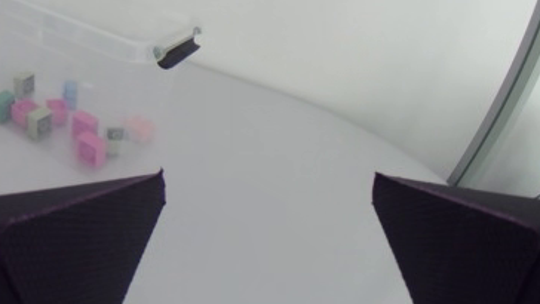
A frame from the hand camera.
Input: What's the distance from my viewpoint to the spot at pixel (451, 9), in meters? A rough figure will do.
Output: approximately 0.69 meters
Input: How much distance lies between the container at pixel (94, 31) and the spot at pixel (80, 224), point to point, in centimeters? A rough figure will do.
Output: approximately 23 centimeters
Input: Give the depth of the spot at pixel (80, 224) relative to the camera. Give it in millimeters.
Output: approximately 61 millimeters
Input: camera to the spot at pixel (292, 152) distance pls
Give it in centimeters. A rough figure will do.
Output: approximately 57 centimeters
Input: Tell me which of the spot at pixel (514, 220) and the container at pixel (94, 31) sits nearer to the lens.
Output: the spot at pixel (514, 220)
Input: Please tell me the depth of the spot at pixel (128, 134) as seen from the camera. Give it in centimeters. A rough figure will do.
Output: approximately 32 centimeters
